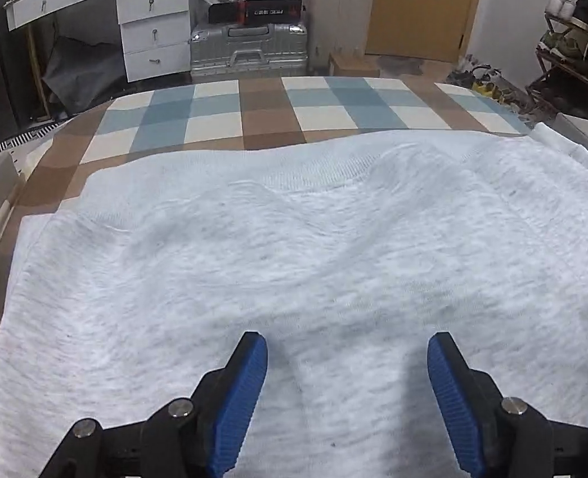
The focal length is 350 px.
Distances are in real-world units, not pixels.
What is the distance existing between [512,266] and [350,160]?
127mm

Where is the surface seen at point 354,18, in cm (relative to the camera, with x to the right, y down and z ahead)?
(24.3, -104.1, 138.4)

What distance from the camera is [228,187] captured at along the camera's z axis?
200 mm

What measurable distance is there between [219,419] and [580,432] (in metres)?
0.10

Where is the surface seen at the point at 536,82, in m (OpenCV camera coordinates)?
(1.174, -0.816, 1.297)

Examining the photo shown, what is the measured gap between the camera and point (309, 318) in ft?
0.46

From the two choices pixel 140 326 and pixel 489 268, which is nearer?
pixel 489 268

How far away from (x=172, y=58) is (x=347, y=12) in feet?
2.74

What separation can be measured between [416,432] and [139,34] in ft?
5.70

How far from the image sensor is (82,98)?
142.1 cm

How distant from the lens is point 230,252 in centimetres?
17.3

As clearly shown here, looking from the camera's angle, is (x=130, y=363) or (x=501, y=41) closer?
(x=130, y=363)

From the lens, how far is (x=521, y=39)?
4.916ft

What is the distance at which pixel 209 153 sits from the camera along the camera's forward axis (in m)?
0.24

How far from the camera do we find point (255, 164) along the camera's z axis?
0.23 metres

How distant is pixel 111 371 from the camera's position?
153 millimetres

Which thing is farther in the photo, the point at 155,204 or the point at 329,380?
the point at 155,204
